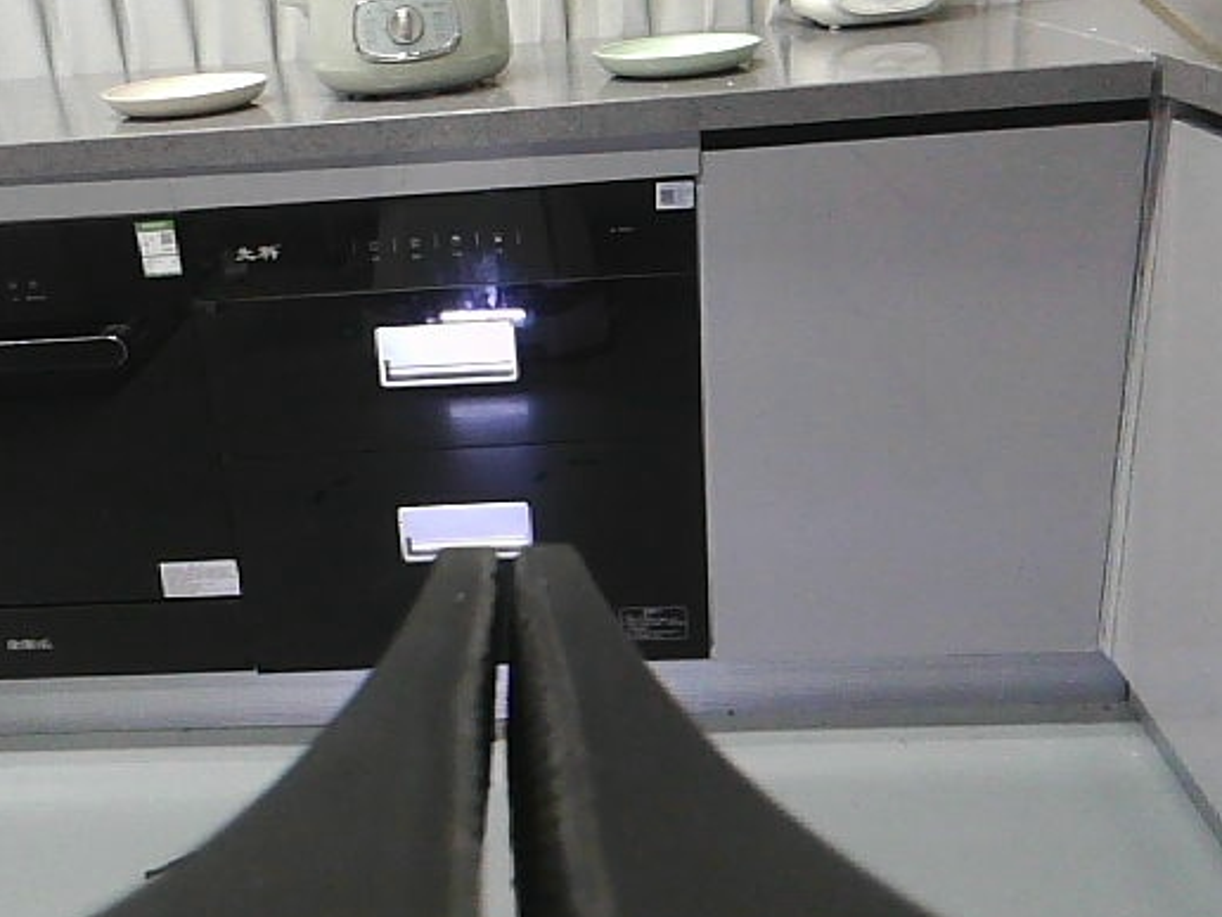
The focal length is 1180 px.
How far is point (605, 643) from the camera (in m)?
0.096
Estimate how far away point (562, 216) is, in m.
1.307
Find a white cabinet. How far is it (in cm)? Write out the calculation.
Pixel: (1194, 451)
Edge pixels: (1185, 122), (1185, 778)
Size in the image = 778 - 122 = 656 px
True size ≈ 67.4 cm
Depth = focal length * true size / size in the image = 1180 * 67.4 / 656 = 121.2 cm
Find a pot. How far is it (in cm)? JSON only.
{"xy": [399, 34], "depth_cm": 132.2}
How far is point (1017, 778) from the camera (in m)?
1.390
